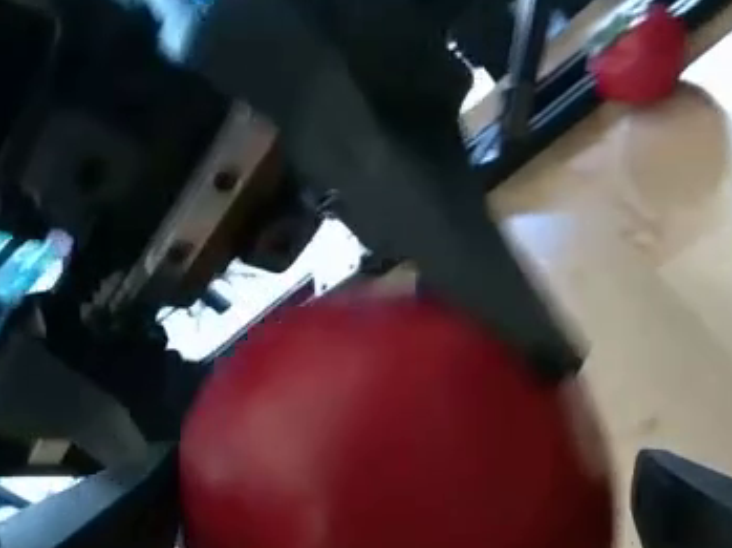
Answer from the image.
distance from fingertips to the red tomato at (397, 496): 31 mm
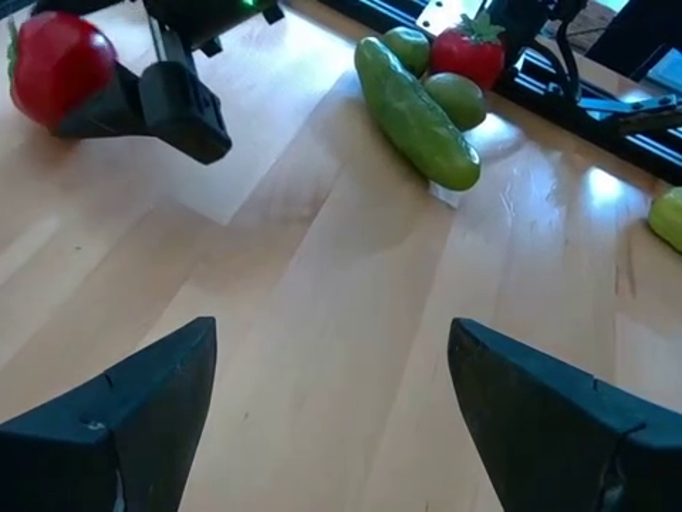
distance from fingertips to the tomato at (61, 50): 244 mm
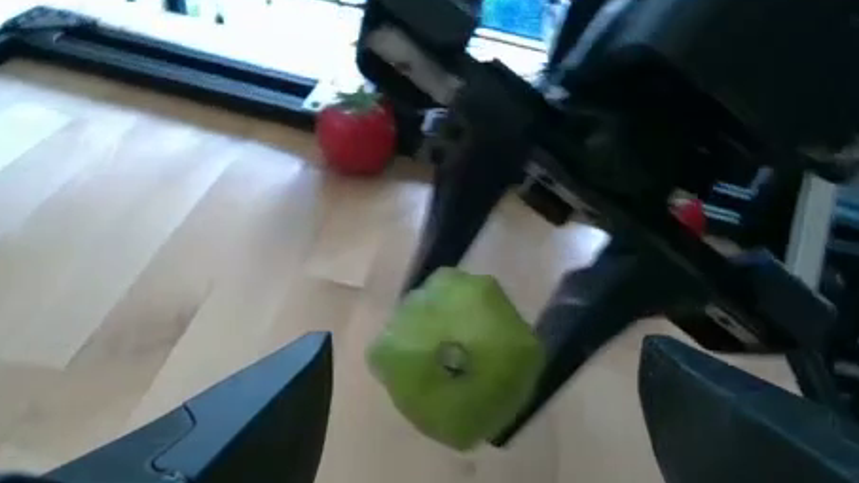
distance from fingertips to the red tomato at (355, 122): 425 mm
